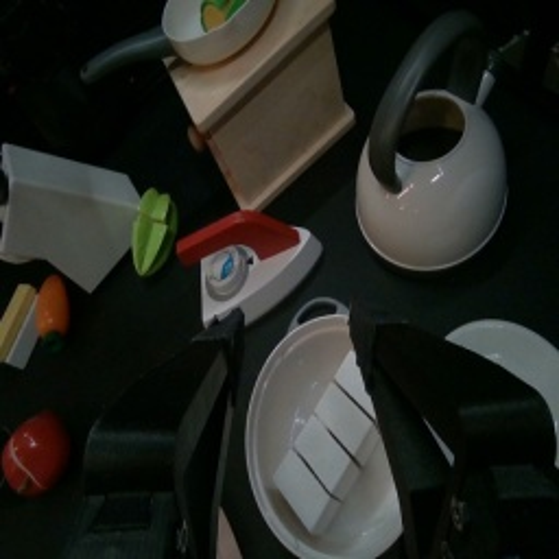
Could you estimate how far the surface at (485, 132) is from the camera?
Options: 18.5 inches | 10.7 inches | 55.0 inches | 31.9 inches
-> 10.7 inches
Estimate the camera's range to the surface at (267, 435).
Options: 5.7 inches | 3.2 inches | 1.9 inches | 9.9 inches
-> 9.9 inches
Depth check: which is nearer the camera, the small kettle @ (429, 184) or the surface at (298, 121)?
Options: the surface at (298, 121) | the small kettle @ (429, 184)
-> the small kettle @ (429, 184)
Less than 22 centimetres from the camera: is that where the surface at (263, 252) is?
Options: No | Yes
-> No
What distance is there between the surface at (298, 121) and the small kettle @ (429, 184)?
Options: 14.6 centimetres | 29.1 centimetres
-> 14.6 centimetres
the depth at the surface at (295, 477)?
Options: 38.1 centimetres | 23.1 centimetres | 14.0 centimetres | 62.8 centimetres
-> 23.1 centimetres
